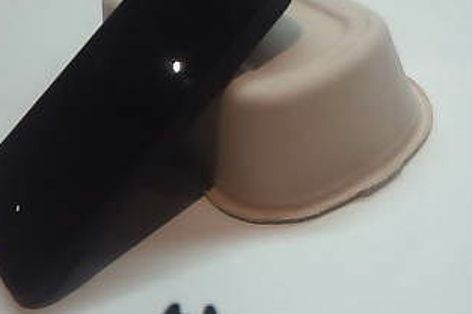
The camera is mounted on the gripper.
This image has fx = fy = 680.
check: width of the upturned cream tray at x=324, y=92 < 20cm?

Yes.

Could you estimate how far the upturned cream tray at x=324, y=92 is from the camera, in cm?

27.1cm.

